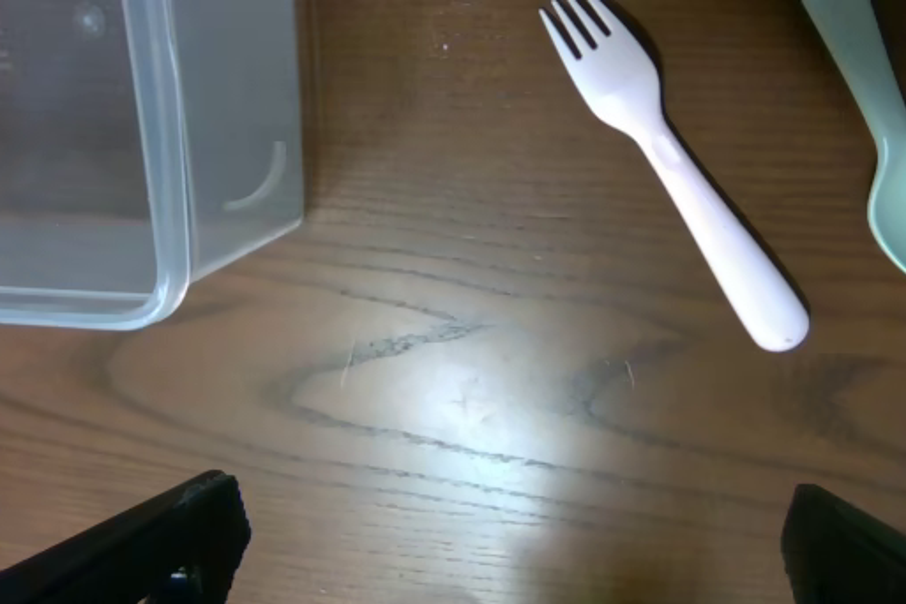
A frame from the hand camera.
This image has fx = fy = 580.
The correct sideways move for the gripper to avoid the white fork near (679, 168) is to the left.
The vertical direction in the image that takes the gripper toward the white fork near (679, 168) is up.
